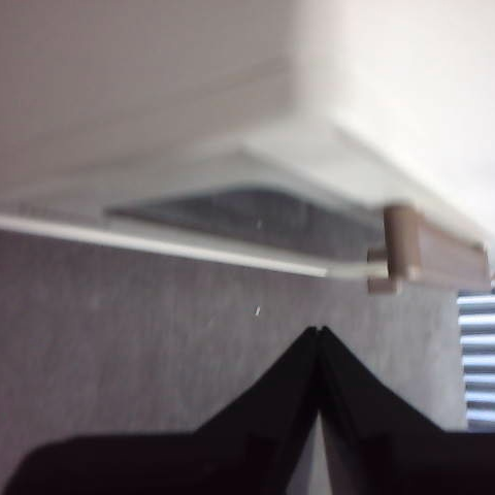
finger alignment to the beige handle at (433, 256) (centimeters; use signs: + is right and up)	5, 0
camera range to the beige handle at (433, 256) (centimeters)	19
